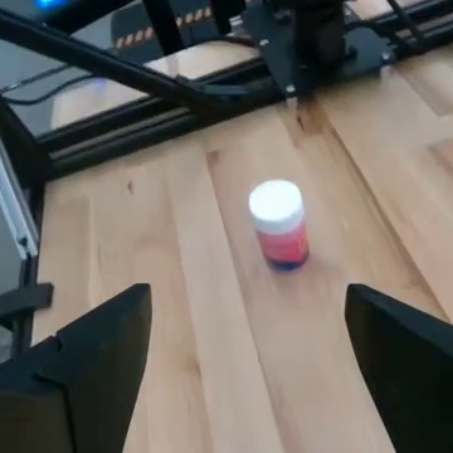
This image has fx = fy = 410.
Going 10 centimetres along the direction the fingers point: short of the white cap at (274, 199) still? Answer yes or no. Yes
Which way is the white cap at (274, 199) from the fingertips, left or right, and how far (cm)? 3.3 centimetres right
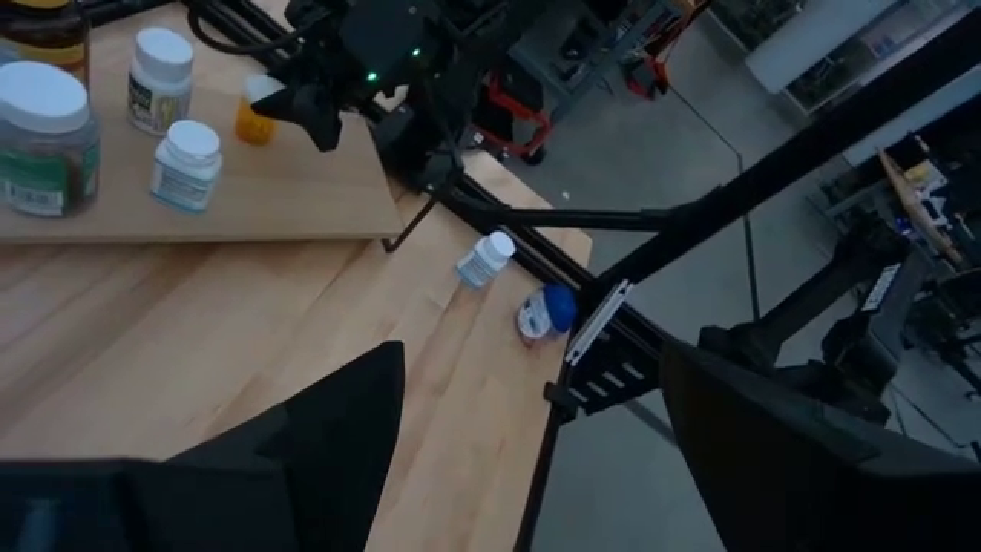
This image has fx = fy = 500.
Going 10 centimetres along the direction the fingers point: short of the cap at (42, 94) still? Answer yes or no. Yes
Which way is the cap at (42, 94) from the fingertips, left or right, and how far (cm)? 32.3 centimetres left
